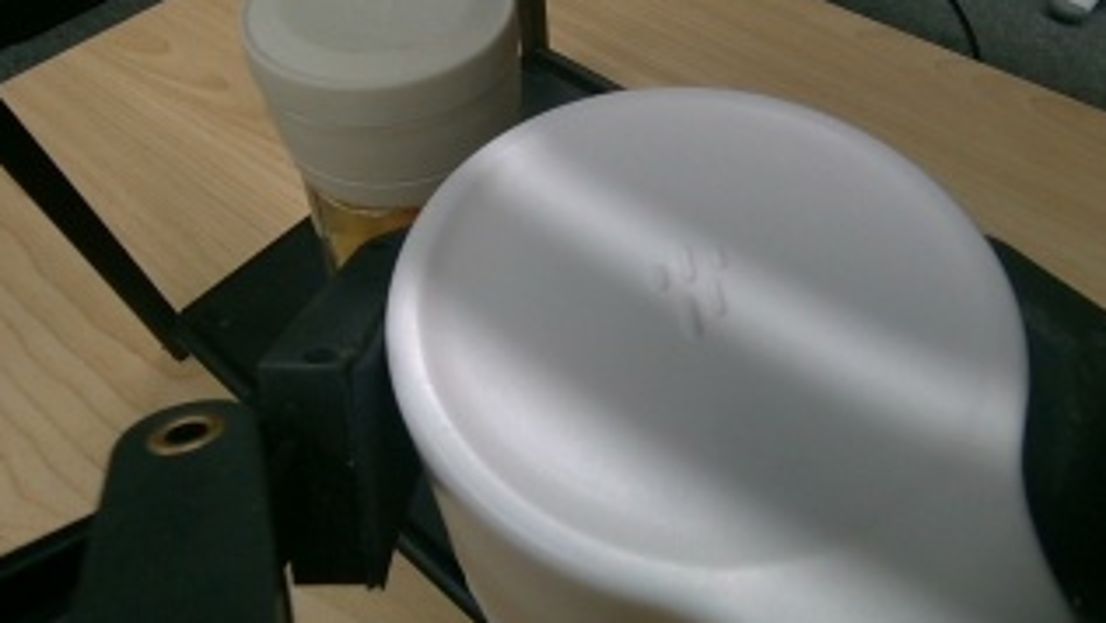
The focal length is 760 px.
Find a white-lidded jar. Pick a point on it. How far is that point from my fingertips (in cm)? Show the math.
Where the fingertips would meet: pixel (660, 261), depth ≈ 11.2 cm
White-lidded jar: pixel (376, 19), depth ≈ 15.1 cm
Forward = object depth - fingertip depth = 15.1 - 11.2 = 3.9 cm
Right of the fingertips ≈ -5.4 cm
Down from the fingertips ≈ -4.6 cm
Total distance = √(forward² + right² + down²) = √(3.9² + (-5.4)² + (-4.6)²) = 8.1 cm
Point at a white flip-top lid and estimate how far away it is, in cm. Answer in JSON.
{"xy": [708, 334], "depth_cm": 5.9}
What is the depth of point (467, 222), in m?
0.068
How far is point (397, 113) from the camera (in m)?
0.146
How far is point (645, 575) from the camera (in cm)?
4.9
